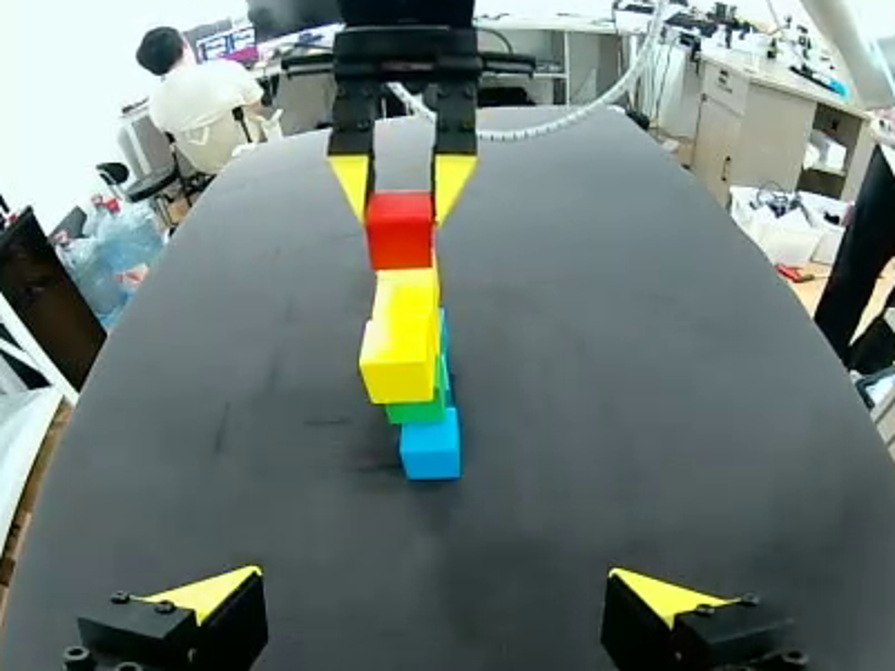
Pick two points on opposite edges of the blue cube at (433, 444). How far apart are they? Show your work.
True span ≈ 3.1 cm
Edge pixels: (400, 447), (458, 443)
Apparent span = √((458 - 400)² + (447 - 443)²) = 58 px
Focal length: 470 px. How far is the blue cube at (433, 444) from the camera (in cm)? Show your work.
Distance from the camera = focal length · true span / apparent span = 470 · 3.1 / 58 = 25.1 cm
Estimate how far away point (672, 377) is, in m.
0.296
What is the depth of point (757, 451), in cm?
25.1
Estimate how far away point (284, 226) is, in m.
0.487
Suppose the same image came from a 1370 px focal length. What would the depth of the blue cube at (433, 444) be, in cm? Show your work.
Distance from the camera = focal length · true span / apparent span = 1370 · 3.1 / 58 = 73.2 cm
